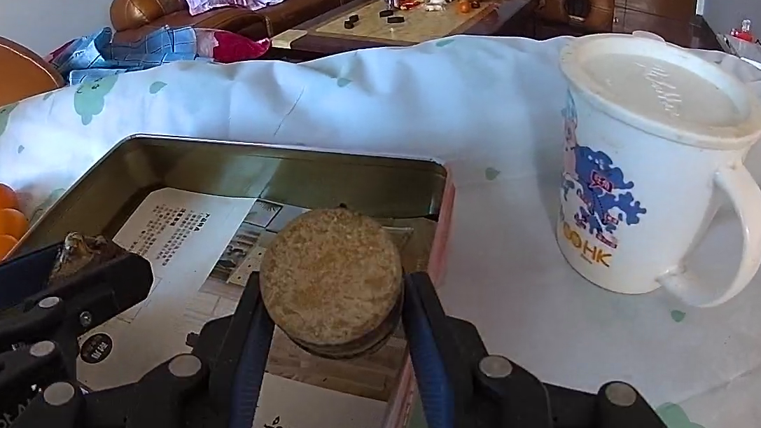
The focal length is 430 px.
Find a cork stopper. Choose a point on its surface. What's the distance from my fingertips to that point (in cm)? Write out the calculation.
Where the fingertips would meet: at (338, 291), depth ≈ 12.9 cm
Cork stopper: at (331, 286), depth ≈ 9.8 cm
Forward = object depth − fingertip depth = 9.8 − 12.9 = -3.1 cm
Right of the fingertips ≈ -0.2 cm
Down from the fingertips ≈ -1.0 cm
Straight-line distance = √(forward² + right² + down²) = √((-3.1)² + (-0.2)² + (-1.0)²) = 3.3 cm
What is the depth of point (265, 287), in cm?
10.0
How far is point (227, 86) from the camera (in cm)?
28.1
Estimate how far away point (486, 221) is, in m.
0.22
